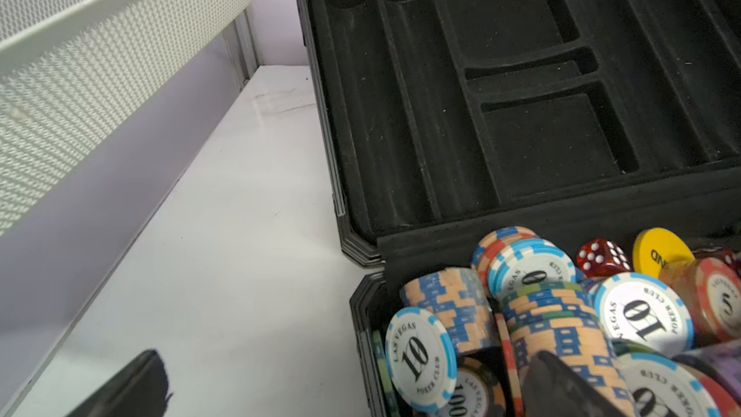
**How far must you still advance to be level with the chip stacks at x=554, y=322?
(A) 41.9 centimeters
(B) 9.8 centimeters
(C) 20.2 centimeters
(D) 4.7 centimeters**
D

**Can you confirm the chip stacks at x=554, y=322 lies to the right of the end effector?
(A) No
(B) Yes**
B

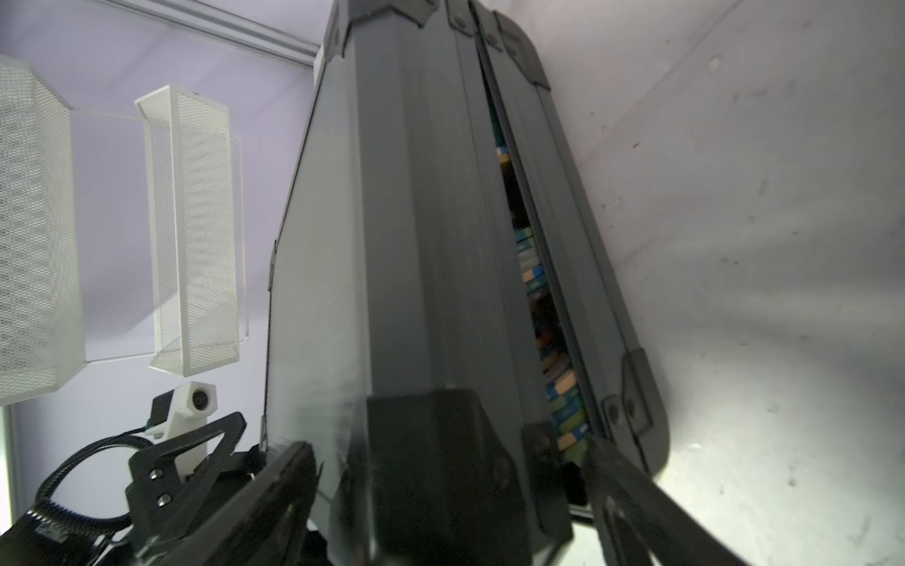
**How far must you still advance to be level with the lid at x=415, y=245 (centimeters)?**
2.1 centimeters

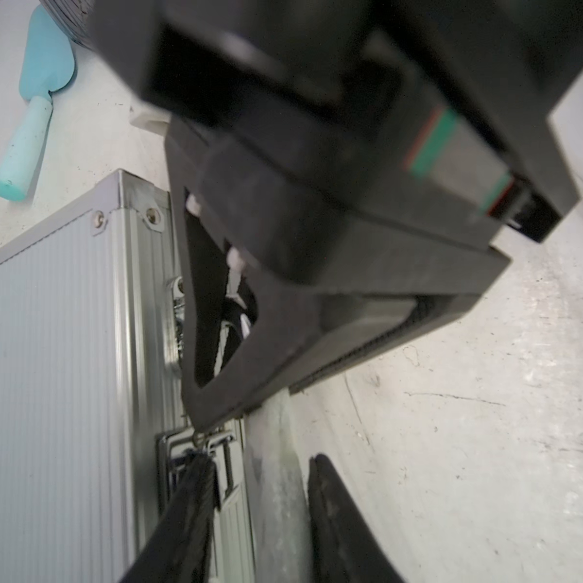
**How far must you still advance to be level with the ribbed silver case at x=20, y=384?
(A) 4.4 centimeters
(B) 2.6 centimeters**
A

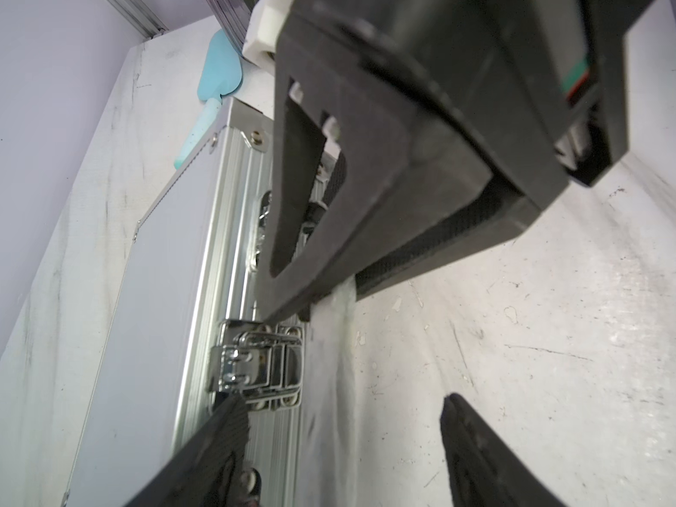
**How far must you still advance to be level with the chrome latch at x=255, y=364 (centimeters)?**
1.2 centimeters

